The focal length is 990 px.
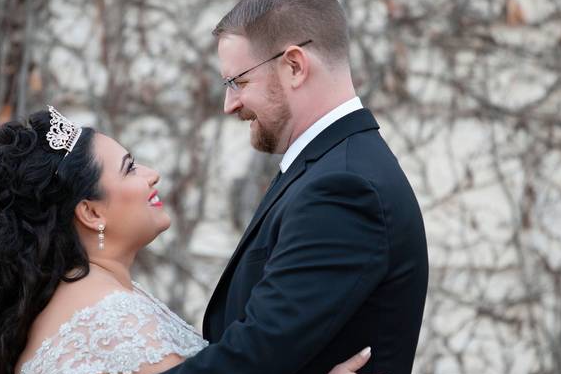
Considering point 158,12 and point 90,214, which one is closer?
point 90,214

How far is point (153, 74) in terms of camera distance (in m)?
4.53

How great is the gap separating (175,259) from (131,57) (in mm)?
957

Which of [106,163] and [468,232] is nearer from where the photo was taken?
[106,163]

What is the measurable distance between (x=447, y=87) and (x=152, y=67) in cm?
135

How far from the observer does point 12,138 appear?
2546mm

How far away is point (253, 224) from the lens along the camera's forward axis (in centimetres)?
248

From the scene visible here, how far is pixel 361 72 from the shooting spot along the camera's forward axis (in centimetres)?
454

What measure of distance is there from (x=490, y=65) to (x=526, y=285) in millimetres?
1001

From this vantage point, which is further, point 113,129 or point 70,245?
point 113,129

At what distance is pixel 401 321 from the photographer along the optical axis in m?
2.31

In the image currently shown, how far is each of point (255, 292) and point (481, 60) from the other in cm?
272

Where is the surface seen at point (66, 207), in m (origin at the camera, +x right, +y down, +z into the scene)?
(-0.55, 0.05, 2.49)

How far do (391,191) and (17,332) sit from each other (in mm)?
979

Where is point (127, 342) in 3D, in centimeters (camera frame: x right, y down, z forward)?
(-36, 37, 230)

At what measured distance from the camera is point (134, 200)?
2534 mm

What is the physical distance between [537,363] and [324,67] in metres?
2.43

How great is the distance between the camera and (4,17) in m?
4.51

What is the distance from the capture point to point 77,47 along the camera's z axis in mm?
4540

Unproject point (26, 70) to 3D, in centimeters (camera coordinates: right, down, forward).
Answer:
(-117, -54, 450)

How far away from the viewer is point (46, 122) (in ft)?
8.42
